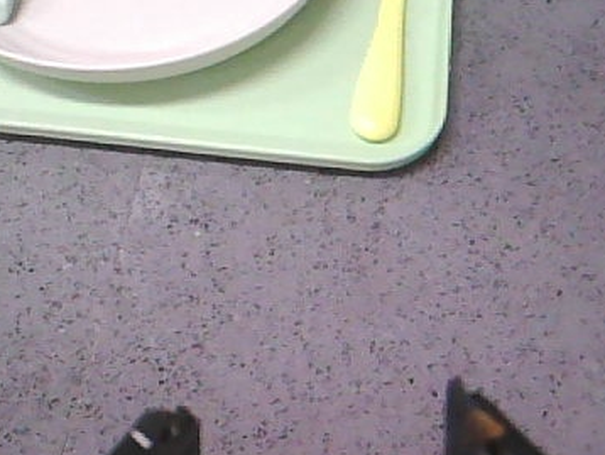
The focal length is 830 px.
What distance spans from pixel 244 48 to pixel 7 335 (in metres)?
0.167

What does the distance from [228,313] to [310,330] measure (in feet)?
0.110

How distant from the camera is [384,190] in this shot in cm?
36.6

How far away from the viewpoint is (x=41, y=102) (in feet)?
1.283

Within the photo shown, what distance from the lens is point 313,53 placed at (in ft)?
1.337

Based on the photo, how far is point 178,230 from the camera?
1.168 ft

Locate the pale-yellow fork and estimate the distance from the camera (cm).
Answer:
(389, 29), 41.1 cm

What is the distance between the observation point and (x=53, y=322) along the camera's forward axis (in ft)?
1.095

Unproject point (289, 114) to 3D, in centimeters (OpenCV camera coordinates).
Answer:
(-0.6, -5.3, 38.7)

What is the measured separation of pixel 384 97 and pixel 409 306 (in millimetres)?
105

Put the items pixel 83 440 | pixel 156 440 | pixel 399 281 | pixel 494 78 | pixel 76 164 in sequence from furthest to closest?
pixel 494 78 > pixel 76 164 > pixel 399 281 > pixel 83 440 > pixel 156 440

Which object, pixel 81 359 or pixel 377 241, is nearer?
pixel 81 359

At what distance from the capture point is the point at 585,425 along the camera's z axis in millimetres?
310

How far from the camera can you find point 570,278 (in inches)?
13.47

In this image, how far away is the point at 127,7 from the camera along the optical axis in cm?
42.4

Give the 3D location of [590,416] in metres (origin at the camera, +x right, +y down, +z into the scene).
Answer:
(0.107, 0.071, 0.312)

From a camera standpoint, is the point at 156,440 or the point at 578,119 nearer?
the point at 156,440

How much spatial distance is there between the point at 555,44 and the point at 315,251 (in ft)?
0.546
